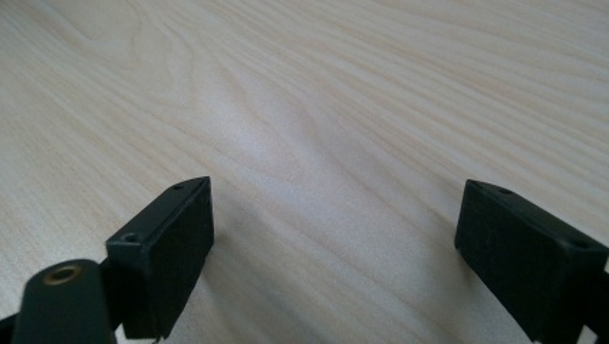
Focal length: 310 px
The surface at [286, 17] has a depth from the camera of 0.158 m.
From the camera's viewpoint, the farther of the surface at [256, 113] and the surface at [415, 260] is the surface at [256, 113].
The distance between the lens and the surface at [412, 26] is 0.156 m.
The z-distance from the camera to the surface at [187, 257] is 0.073 m.
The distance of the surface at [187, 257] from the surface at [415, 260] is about 0.070 m.
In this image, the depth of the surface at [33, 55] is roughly 0.145 m.
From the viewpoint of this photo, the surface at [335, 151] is 0.121 m away.
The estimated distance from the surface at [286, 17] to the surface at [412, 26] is 0.064 m.
